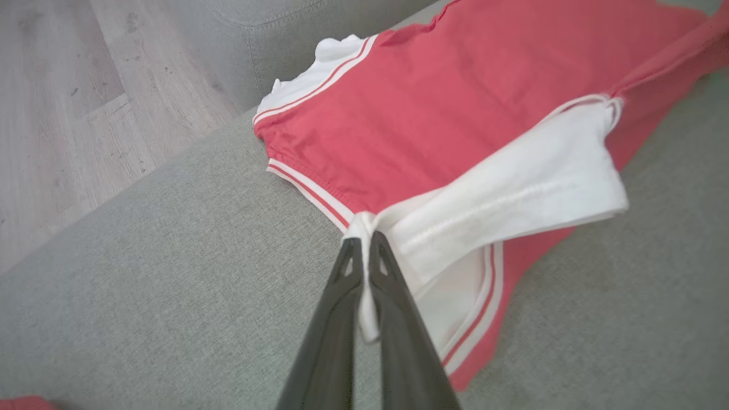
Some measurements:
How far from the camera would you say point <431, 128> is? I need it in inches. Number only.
8.5
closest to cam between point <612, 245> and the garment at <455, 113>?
point <612, 245>
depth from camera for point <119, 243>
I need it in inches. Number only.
8.5
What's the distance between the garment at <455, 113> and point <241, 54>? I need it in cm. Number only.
34.8
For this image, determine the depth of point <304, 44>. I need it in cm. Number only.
39.9
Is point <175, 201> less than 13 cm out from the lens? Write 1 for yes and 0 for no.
0
